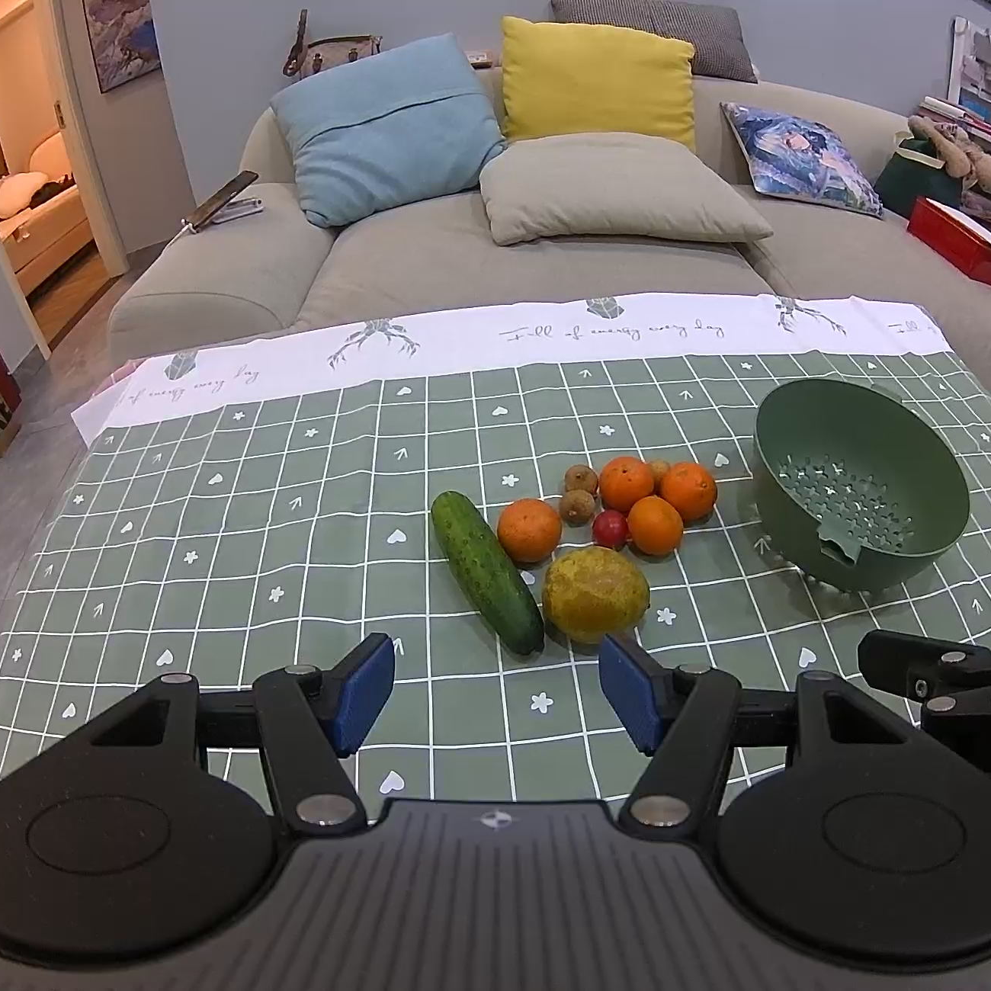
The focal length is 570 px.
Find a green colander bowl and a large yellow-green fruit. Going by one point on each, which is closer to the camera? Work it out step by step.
Green colander bowl: at (863, 497), depth ≈ 43.4 cm
Large yellow-green fruit: at (596, 593), depth ≈ 32.9 cm
Comparison: 32.9 < 43.4
Closer: large yellow-green fruit
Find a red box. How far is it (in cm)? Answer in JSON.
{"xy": [939, 229], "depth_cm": 80.6}
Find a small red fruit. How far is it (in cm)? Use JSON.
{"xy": [608, 527], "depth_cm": 41.0}
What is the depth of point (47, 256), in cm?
228.4
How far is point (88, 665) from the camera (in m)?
0.364
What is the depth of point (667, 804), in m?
0.061
